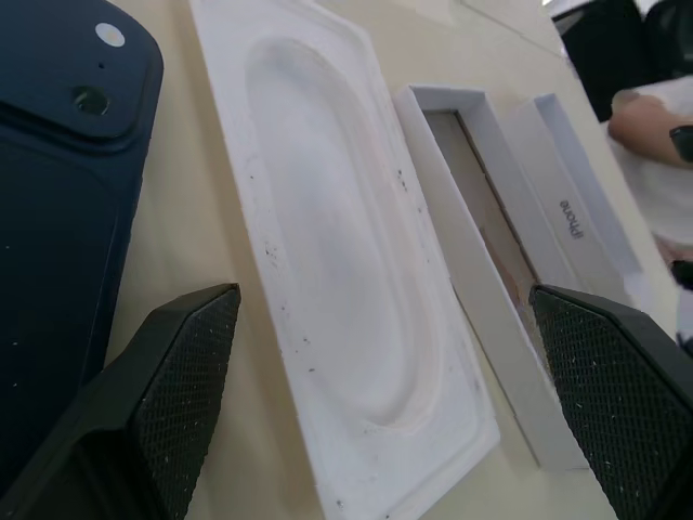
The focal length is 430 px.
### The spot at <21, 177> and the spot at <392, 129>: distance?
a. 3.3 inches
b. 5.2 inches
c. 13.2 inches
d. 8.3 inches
b. 5.2 inches

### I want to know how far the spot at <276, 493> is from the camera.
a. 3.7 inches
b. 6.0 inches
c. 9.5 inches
a. 3.7 inches

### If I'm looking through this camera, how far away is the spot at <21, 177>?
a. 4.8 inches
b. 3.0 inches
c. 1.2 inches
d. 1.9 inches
b. 3.0 inches

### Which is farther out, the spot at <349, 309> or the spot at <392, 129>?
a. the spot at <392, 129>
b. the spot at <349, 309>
a. the spot at <392, 129>

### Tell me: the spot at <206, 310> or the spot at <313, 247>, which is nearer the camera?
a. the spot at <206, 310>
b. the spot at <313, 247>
a. the spot at <206, 310>

